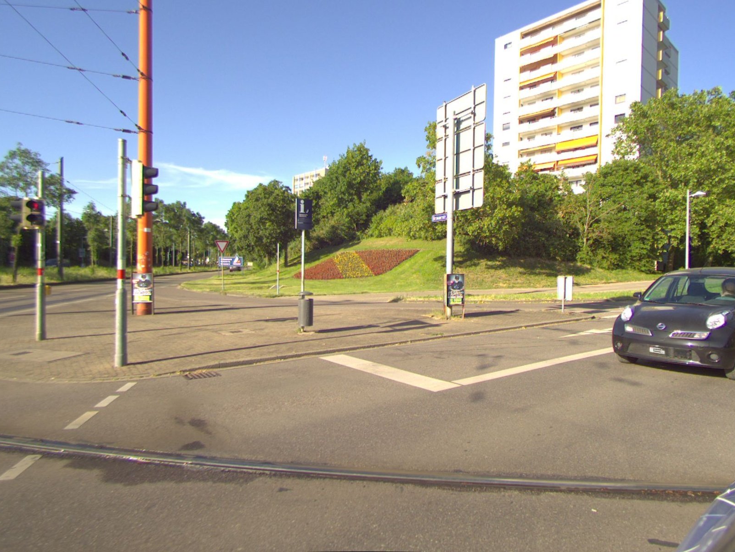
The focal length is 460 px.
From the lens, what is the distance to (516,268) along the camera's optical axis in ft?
113

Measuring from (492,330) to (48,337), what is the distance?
1003 cm

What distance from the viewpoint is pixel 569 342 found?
9.30 meters

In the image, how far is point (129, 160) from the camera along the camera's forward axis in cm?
722

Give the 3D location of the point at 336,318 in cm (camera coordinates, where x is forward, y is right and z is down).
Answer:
(1292, -86, 115)

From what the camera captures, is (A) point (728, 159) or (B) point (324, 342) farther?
(A) point (728, 159)

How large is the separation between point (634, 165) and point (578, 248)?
1285cm

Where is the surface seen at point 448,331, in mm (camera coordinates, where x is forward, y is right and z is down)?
(10460, 1842, 1224)

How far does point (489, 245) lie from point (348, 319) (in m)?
27.0

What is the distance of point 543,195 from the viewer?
42129 millimetres

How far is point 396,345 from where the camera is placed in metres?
9.00

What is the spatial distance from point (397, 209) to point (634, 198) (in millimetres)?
23127

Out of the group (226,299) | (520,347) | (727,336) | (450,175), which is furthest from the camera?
(226,299)

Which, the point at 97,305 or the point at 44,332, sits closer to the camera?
the point at 44,332

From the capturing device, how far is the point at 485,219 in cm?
3066

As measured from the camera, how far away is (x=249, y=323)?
12058mm

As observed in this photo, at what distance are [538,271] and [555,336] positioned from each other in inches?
1060

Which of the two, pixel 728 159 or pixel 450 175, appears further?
pixel 728 159

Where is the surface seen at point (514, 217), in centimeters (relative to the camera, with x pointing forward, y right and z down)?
(3177, 1024, -389)

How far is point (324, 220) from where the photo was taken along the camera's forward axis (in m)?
52.9

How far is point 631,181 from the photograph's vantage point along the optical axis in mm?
44496

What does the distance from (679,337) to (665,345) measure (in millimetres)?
207

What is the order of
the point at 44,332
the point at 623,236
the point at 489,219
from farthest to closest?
the point at 623,236
the point at 489,219
the point at 44,332
